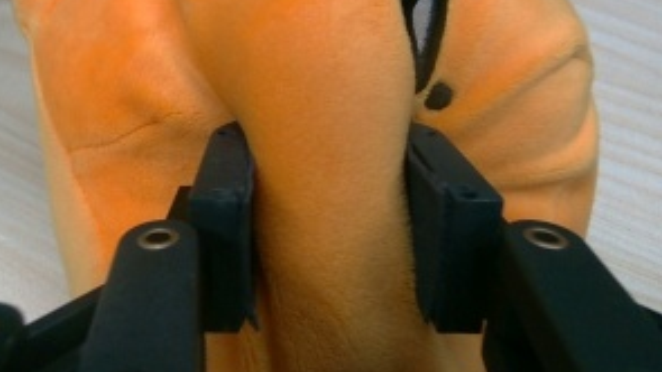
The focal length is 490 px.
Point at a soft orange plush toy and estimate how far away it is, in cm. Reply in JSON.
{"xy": [310, 10], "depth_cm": 8.7}
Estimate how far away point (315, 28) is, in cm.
8.6
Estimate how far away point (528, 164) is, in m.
0.115
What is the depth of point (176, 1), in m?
0.110
